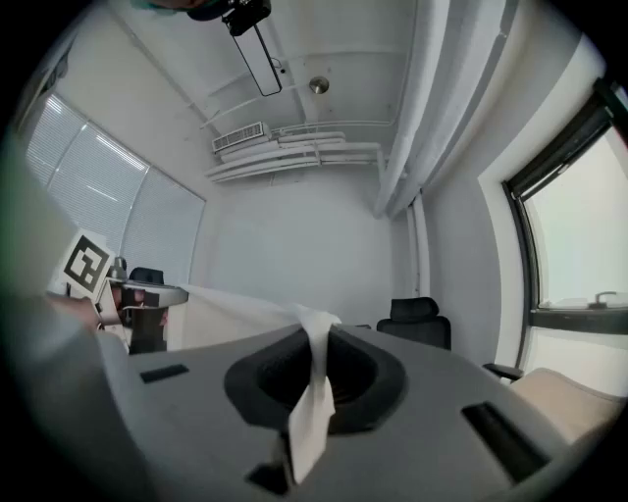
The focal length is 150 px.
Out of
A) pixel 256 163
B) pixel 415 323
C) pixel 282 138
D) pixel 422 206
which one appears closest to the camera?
pixel 415 323

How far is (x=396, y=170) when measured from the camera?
99.1 centimetres

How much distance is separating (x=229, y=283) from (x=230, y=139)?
215.2cm

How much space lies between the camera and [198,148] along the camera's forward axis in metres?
1.905

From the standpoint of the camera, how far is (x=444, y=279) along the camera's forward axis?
1.073 metres

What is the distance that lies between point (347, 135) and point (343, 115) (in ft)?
1.069

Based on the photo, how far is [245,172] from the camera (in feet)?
6.942

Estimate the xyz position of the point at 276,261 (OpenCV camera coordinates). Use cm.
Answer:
(-57.2, 17.5, 200.5)

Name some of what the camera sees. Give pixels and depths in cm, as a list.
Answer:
- chair (419, 321): 83.6 cm

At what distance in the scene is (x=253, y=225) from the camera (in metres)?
2.219

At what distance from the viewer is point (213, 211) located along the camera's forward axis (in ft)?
7.785

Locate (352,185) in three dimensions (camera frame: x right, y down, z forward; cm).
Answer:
(51.9, -93.0, 206.5)

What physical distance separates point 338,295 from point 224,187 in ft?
9.548

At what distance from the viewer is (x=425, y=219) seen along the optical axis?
4.517ft

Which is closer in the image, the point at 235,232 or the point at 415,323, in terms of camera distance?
the point at 415,323

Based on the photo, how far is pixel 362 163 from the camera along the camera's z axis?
1828 mm

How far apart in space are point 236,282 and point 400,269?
2.279 meters

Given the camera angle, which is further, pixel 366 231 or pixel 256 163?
pixel 256 163
